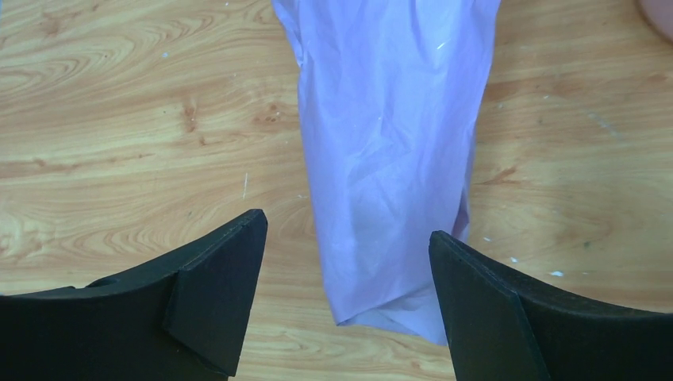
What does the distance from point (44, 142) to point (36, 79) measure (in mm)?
85

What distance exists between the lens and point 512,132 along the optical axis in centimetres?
23.8

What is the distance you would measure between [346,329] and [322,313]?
22mm

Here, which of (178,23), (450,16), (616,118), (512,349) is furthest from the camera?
(178,23)

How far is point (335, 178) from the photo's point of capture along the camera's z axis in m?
0.226

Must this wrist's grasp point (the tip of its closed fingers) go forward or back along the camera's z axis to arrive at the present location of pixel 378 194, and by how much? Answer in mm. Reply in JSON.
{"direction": "forward", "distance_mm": 63}

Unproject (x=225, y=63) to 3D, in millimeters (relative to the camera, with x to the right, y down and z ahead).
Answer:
(-111, -123, 324)

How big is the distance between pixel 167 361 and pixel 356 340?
0.648ft

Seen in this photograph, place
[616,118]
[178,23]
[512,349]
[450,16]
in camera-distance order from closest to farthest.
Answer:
[512,349], [450,16], [616,118], [178,23]

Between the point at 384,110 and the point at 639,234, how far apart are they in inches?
6.86

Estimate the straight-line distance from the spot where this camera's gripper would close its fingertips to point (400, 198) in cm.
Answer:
7.1

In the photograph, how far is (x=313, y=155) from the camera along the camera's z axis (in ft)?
0.778

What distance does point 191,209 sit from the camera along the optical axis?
314mm

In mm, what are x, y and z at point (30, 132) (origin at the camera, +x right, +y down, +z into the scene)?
(-369, -72, 400)

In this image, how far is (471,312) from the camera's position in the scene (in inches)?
3.88

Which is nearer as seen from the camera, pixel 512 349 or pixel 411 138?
pixel 512 349

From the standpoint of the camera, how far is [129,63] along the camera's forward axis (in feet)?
1.196

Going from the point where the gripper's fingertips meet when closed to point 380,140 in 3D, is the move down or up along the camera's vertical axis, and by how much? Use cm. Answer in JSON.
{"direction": "up", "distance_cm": 5.2}

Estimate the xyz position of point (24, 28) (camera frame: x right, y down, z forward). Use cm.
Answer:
(-40.3, -20.8, 43.0)

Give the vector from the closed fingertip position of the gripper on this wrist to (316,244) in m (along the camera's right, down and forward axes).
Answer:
(-0.020, 0.021, 0.123)

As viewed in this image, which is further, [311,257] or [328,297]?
[311,257]

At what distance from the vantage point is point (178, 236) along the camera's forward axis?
315mm

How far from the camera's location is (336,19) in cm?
23.8

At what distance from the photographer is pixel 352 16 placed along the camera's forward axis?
0.754 ft

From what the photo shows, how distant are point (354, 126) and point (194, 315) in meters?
0.160

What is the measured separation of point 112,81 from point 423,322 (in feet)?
1.298
